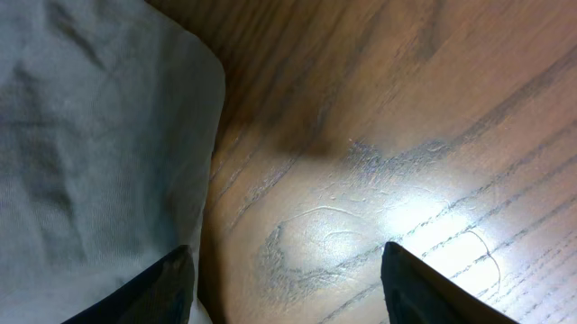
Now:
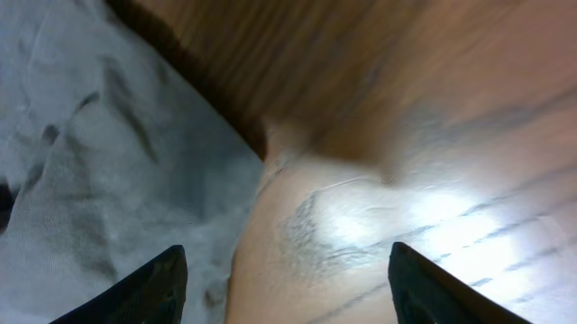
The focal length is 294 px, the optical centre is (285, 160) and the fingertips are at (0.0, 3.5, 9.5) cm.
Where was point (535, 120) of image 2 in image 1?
[452, 152]
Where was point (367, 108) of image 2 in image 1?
[319, 147]
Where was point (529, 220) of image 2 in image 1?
[463, 233]
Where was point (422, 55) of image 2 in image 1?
[358, 102]
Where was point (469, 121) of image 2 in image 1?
[401, 155]
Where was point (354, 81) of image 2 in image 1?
[306, 125]
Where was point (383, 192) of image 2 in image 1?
[340, 218]
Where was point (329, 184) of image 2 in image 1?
[293, 214]
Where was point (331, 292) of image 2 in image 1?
[304, 312]
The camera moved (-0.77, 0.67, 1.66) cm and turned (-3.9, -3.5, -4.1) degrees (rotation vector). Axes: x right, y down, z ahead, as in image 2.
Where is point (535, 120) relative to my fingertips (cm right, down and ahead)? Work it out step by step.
In image 1: (452, 152)
Lens distortion: small
Corrected for the turn = (452, 152) rotated by (3.9, 3.5, 4.1) degrees = (478, 144)
Shift in x = 478 - 535 = -57 px
Pixels from centre = 478 - 285 = 193 px
Depth = (focal length * move right - pixels from centre * move ahead) / shift = (294 * (-0.77) - 193 * 1.66) / (-57) = (-226.38 - 320.38) / (-57) = -546.76 / (-57) = 9.6 cm
Right of the camera = (x - centre x) * depth / focal length = (535 - 285) * 9.6 / 294 = 8.2 cm
Down from the camera = (y - centre y) * depth / focal length = (120 - 160) * 9.6 / 294 = -1.3 cm
Offset = (right, down, depth) - fingertips = (8.2, -1.3, 9.6) - (0.0, 3.5, 9.5) = (8.2, -4.8, 0.1) cm
Between the fingers? no
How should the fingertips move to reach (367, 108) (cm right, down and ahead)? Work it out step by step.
In image 1: (319, 147)
Lens distortion: small
Corrected for the turn = (319, 147) rotated by (3.9, 3.5, 4.1) degrees = (339, 130)
Shift in x = 339 - 367 = -28 px
Pixels from centre = 339 - 285 = 54 px
Depth = (focal length * move right - pixels from centre * move ahead) / shift = (294 * (-0.77) - 54 * 1.66) / (-28) = (-226.38 - 89.64) / (-28) = -316.02 / (-28) = 11.3 cm
Right of the camera = (x - centre x) * depth / focal length = (367 - 285) * 11.3 / 294 = 3.2 cm
Down from the camera = (y - centre y) * depth / focal length = (108 - 160) * 11.3 / 294 = -2.0 cm
Offset = (right, down, depth) - fingertips = (3.2, -2.0, 11.3) - (0.0, 3.5, 9.5) = (3.2, -5.5, 1.8) cm
Between the fingers? no
